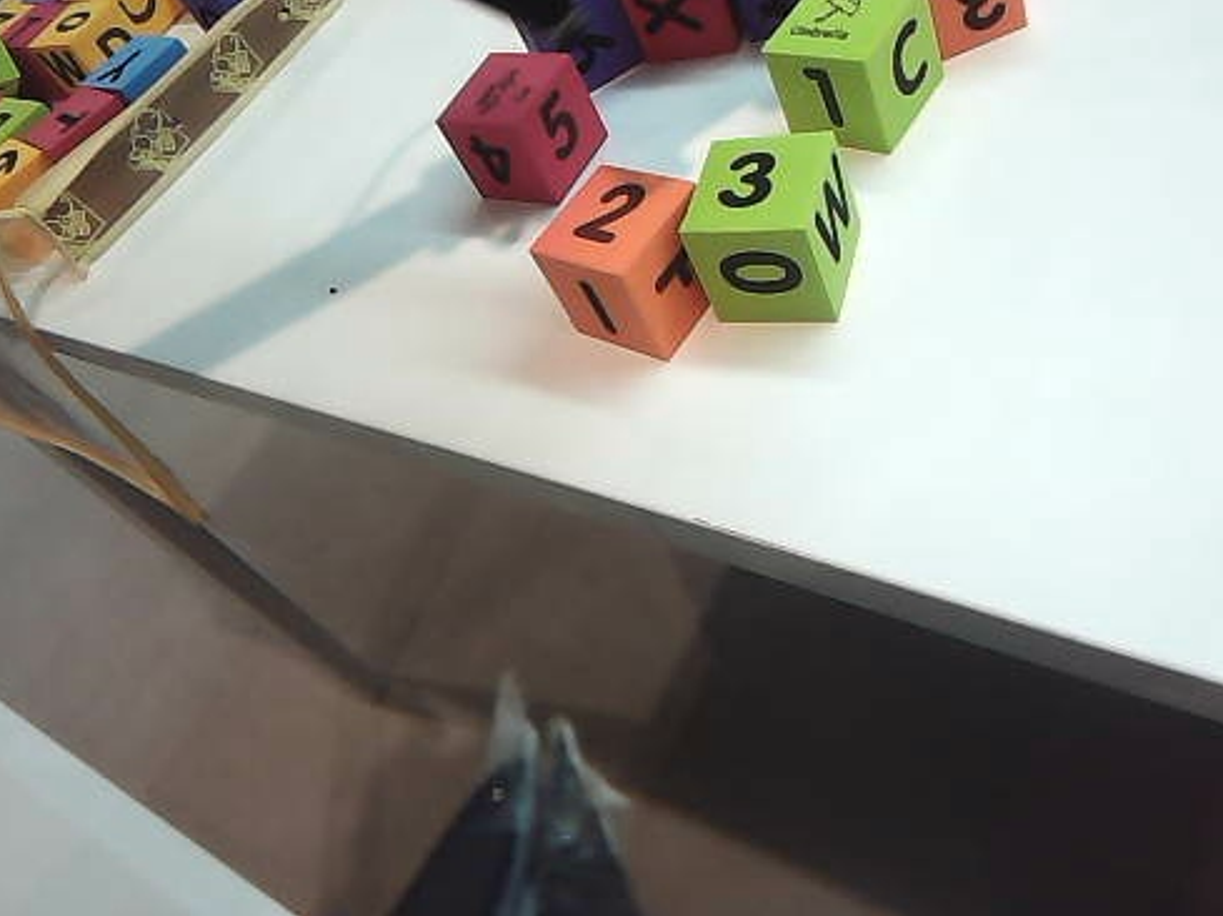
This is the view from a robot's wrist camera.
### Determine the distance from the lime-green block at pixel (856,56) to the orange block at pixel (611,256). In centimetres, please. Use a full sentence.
A string stretched from the lime-green block at pixel (856,56) to the orange block at pixel (611,256) would measure 12.9 centimeters.

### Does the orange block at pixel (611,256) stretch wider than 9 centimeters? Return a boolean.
false

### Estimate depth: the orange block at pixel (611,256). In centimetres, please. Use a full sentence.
In this image, the depth of the orange block at pixel (611,256) is roughly 42.0 centimeters.

